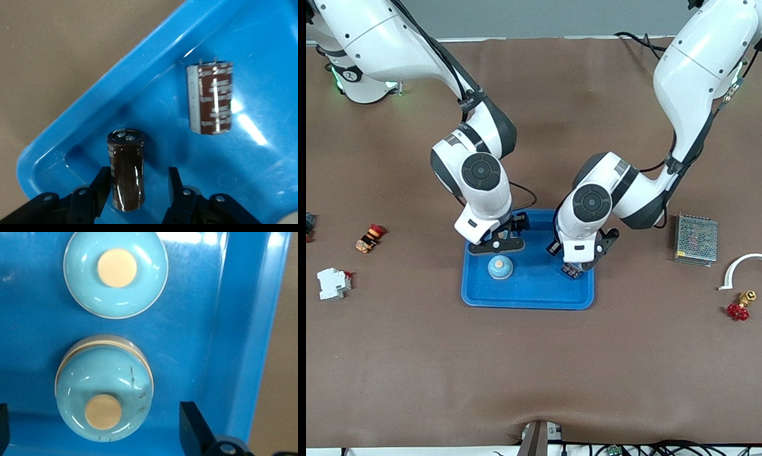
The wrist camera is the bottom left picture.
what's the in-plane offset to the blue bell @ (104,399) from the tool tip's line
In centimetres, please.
0.6 centimeters right and 0.8 centimeters up
